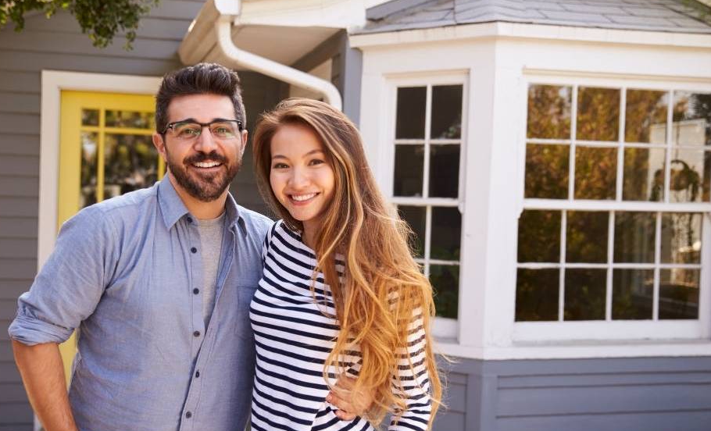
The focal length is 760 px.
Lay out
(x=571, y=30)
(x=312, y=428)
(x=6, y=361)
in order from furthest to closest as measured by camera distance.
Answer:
(x=6, y=361) → (x=571, y=30) → (x=312, y=428)

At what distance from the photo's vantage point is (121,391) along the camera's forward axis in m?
1.90

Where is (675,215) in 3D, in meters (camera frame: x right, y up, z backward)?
(1.77, 0.00, -4.27)

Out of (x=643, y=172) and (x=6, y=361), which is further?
(x=6, y=361)

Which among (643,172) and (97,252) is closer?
(97,252)

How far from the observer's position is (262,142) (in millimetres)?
1998

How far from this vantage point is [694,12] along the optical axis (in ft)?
14.0

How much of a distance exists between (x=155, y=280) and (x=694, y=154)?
11.0 ft

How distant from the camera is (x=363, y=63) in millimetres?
4101

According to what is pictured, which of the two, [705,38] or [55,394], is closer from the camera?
[55,394]

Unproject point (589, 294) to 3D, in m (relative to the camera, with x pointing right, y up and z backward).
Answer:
(1.28, -0.43, -4.19)

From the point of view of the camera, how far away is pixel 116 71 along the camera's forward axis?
520 cm

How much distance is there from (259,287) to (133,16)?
9.00ft

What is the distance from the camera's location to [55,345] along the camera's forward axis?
1846 millimetres

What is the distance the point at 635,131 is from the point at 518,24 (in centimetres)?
94

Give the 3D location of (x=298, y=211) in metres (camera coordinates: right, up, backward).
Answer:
(-0.14, 0.01, -1.88)

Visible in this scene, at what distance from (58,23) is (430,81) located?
8.69 feet

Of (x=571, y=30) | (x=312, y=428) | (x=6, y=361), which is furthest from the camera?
(x=6, y=361)

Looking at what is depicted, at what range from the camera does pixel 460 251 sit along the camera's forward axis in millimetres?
4036

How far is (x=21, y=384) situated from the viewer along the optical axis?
5.14m

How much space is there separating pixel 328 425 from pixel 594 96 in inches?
112

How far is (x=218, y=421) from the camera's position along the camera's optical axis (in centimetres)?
198

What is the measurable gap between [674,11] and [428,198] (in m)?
1.74
